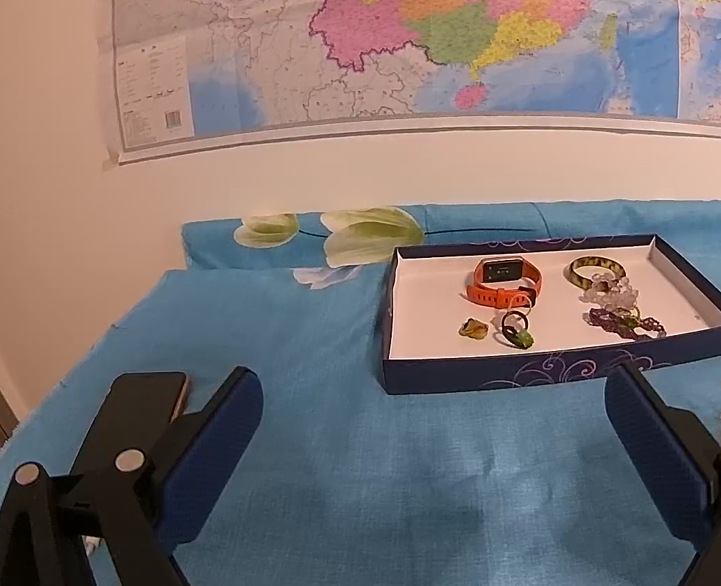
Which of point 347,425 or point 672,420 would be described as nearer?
point 672,420

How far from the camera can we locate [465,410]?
273mm

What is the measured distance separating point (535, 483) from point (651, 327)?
0.625ft

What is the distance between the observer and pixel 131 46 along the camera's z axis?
462mm

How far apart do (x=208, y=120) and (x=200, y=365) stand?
32.5cm

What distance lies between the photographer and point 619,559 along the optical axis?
154mm

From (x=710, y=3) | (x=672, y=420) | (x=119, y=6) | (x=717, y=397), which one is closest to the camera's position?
(x=672, y=420)

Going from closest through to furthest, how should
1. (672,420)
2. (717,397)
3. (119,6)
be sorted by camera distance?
(672,420)
(717,397)
(119,6)

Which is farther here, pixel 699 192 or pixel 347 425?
pixel 699 192

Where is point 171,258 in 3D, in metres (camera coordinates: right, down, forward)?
(-0.288, -0.045, 0.604)

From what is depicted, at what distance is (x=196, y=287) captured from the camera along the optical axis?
1.551 feet

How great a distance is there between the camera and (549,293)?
37.6cm

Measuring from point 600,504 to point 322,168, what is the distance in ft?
1.489

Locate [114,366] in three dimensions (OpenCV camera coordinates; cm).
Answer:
(-22.7, 7.2, 34.3)

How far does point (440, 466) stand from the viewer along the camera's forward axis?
9.30 inches

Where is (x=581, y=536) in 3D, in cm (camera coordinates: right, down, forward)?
(10.6, 13.1, 17.3)

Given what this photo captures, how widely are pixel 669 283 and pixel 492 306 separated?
198 mm

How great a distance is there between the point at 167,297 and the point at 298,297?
0.160 meters

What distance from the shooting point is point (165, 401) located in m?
0.297

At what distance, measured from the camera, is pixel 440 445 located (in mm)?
251

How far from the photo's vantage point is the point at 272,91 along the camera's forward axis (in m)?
0.470

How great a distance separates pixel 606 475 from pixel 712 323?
20.3 cm
